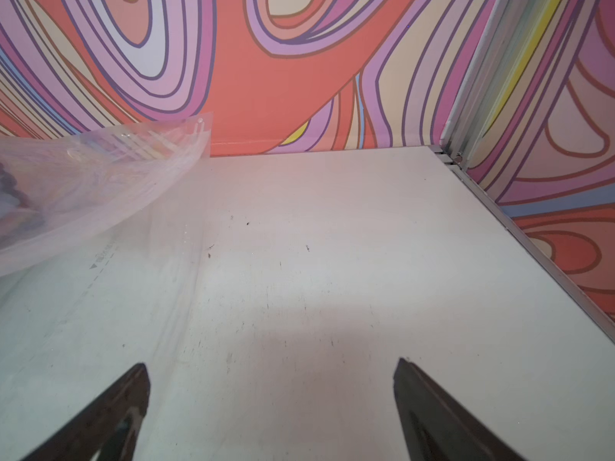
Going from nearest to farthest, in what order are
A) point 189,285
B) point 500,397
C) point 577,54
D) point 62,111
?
point 500,397 → point 189,285 → point 577,54 → point 62,111

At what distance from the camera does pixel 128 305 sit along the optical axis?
20.1cm

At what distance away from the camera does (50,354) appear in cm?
16.9

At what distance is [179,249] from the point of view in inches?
9.73

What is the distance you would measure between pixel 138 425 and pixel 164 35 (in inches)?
15.67

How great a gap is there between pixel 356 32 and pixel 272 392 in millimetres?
393

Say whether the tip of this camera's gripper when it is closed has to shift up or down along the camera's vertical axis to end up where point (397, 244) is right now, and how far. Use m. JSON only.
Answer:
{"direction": "up", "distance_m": 0.037}

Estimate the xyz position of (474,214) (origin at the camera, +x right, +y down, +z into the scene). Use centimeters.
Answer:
(18.9, -1.7, 32.5)

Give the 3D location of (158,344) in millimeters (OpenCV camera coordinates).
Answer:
(-113, 80, 182)

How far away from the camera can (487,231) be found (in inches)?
12.02

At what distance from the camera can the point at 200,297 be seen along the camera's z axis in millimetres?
213

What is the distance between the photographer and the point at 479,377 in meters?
0.19

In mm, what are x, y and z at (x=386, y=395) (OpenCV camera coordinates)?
(50, 101, 176)

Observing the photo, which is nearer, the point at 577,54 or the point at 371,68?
the point at 577,54

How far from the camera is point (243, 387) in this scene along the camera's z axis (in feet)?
0.56

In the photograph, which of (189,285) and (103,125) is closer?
(189,285)

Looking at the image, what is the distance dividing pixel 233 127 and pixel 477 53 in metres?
0.35

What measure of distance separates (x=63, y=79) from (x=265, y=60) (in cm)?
28.3

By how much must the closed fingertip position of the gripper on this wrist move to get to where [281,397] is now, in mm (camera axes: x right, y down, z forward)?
(-7, 51, 73)

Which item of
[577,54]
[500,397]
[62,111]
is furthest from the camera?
[62,111]

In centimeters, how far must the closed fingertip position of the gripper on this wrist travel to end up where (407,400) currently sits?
4.3

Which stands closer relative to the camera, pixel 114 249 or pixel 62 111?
pixel 114 249

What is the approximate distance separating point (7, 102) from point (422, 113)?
2.038ft

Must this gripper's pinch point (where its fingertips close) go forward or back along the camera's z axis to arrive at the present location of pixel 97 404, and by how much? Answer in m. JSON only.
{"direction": "back", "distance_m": 0.026}

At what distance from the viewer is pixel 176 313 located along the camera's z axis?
0.656ft

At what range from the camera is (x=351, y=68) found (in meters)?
0.37

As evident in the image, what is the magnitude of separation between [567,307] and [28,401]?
40.9 cm
